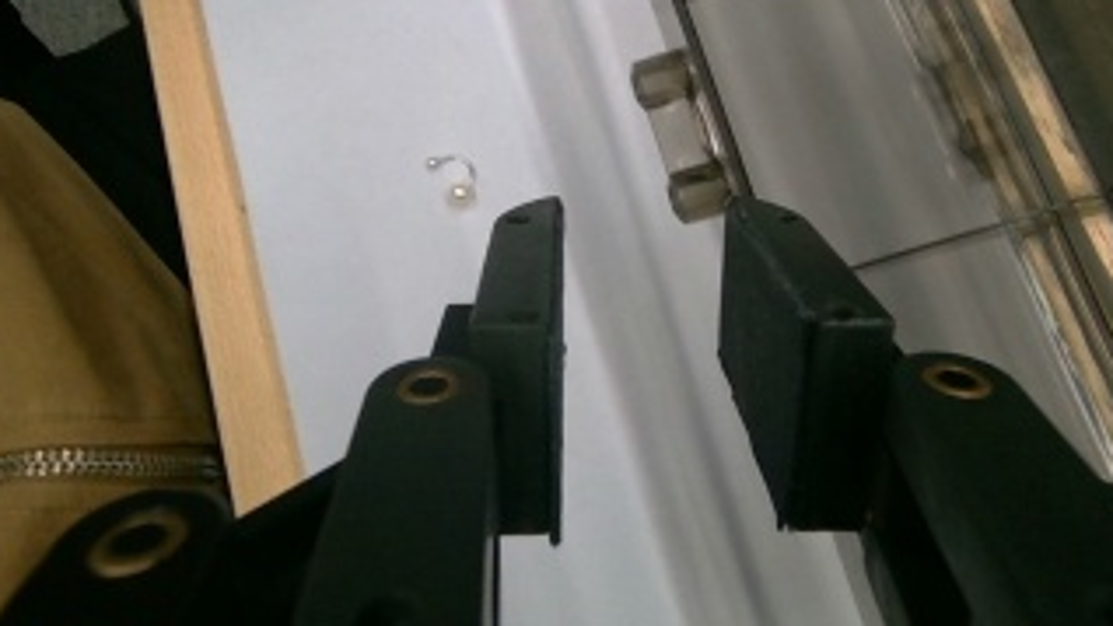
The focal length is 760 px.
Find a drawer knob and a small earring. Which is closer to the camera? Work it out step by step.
Drawer knob: pixel (677, 134), depth ≈ 15.2 cm
Small earring: pixel (456, 190), depth ≈ 19.7 cm
Depths: 15.2 < 19.7
Closer to the camera: drawer knob
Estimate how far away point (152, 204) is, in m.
0.281
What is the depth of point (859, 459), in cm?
7.6
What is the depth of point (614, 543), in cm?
17.7
